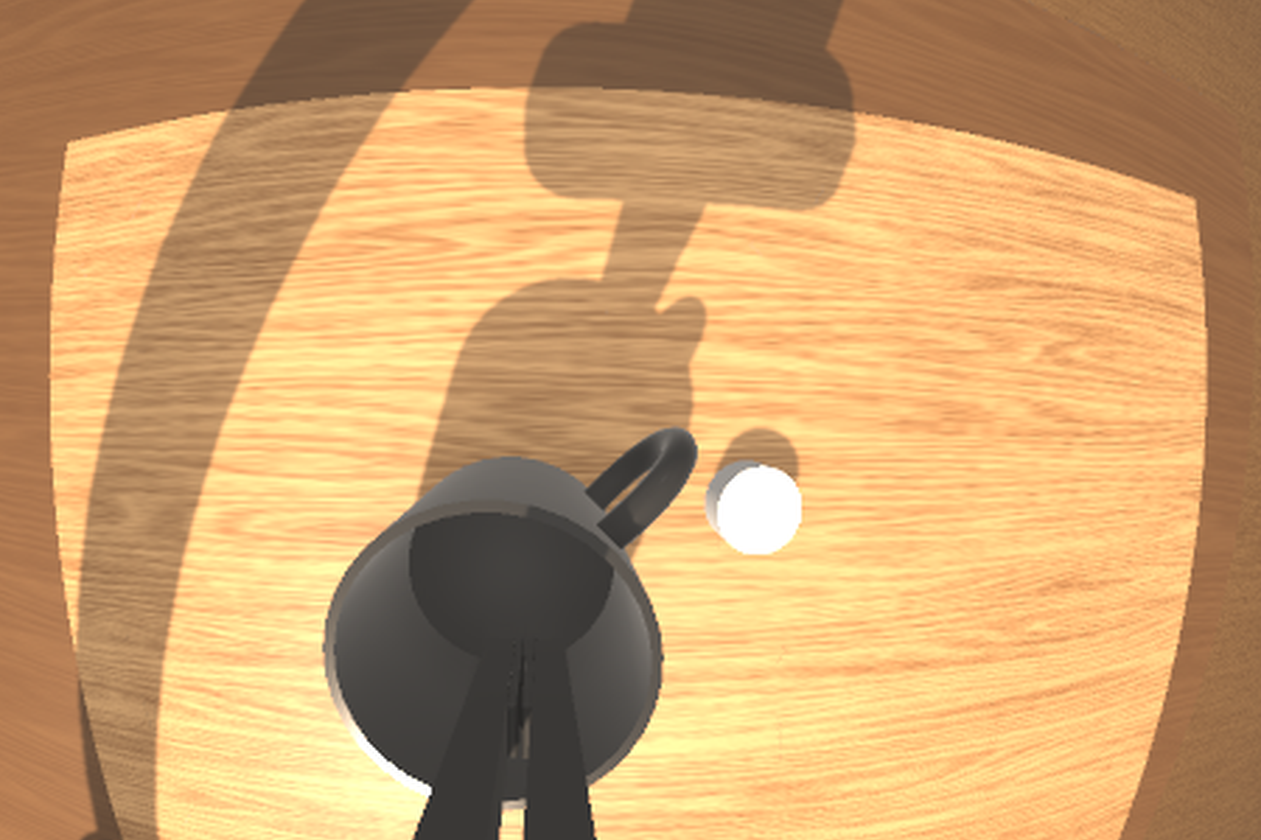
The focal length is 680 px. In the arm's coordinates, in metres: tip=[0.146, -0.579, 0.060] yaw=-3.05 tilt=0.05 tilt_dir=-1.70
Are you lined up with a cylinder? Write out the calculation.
Cylinder: pixel (752, 508)
Spot straight below the gripper: (535, 540)
Gap right in the picture: about 0.079 m
Gap up in the picture: about 0.016 m
Picture right, in the arm's axes = (cos(yaw), sin(yaw)) = (cos(-3.05), sin(-3.05)) = (-0.996, -0.091)
Picture up, in the arm's axes = (-sin(yaw), cos(yaw)) = (0.091, -0.996)
Move = gap right * picture right + gap up * picture up = 0.079 * (-0.996, -0.091) + 0.016 * (0.091, -0.996) = (-0.077, -0.023) m
Goal = tip + move = (0.146, -0.579) + (-0.077, -0.023) = (0.069, -0.602) m
Distance to move = sqrt((-0.077)^2 + (-0.023)^2) = 0.080 m
Lined up (within 0.02 m)? 0.080 >= 0.02, so no
